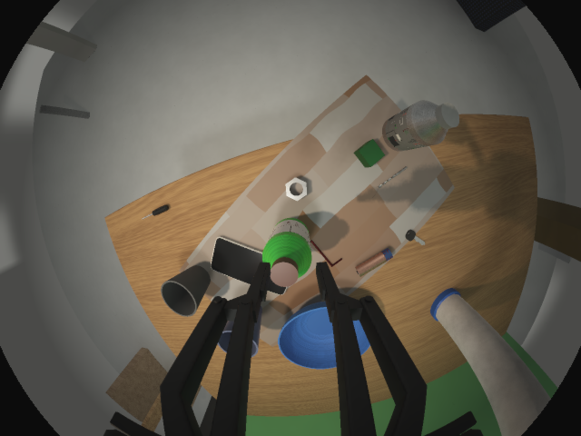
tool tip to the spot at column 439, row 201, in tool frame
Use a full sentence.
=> The three-part move needed to put the fingertips on the spot at column 439, row 201 is 0.287 m to the right, 0.022 m up and 0.184 m forward.
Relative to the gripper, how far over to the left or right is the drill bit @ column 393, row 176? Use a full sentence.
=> Taken left-right from the claw, the drill bit @ column 393, row 176 is located 0.173 m to the right.
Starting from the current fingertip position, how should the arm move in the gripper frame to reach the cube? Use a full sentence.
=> The fingertips will meet the cube after a gripper-frame move of 0.115 m to the right, 0.093 m up and 0.163 m forward.
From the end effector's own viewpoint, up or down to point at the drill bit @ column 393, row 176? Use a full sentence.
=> In the wrist camera frame, the gripper points at the drill bit @ column 393, row 176 by going up.
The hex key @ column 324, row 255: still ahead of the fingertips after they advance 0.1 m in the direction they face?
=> yes
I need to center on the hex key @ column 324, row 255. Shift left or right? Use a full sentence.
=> Compared with the jaws, the hex key @ column 324, row 255 is off to the right.
